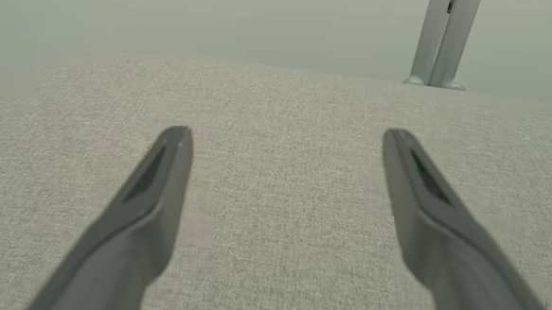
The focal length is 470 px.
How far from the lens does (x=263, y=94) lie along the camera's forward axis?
39.7 centimetres

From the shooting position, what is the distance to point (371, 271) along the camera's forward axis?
0.247m

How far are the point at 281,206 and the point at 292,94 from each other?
14.7cm

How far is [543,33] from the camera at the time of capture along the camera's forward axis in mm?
709

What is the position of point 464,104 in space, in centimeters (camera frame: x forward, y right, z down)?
(41.8, 17.2, -4.6)

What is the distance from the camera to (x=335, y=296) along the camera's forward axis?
0.235 meters

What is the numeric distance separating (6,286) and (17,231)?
0.122 ft

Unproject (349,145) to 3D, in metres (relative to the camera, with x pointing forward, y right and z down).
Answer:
(0.339, 0.055, -0.007)

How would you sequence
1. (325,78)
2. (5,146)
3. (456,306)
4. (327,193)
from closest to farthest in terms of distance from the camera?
1. (456,306)
2. (327,193)
3. (5,146)
4. (325,78)

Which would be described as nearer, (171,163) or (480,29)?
(171,163)

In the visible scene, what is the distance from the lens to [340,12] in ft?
2.334

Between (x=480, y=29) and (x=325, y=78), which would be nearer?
(x=325, y=78)

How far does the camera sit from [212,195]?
28.4 centimetres

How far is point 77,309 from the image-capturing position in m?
0.067

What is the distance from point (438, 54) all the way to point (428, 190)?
72.1 centimetres

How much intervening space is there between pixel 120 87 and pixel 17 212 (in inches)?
6.29

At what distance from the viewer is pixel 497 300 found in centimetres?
6.7

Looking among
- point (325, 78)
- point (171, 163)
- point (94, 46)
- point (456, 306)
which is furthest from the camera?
point (94, 46)

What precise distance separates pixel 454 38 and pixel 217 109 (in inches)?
20.23

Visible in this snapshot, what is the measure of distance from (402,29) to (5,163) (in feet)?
1.979

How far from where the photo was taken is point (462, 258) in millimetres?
74

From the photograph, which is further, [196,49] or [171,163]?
[196,49]

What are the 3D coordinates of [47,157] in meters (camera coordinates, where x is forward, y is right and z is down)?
(0.309, -0.153, 0.002)
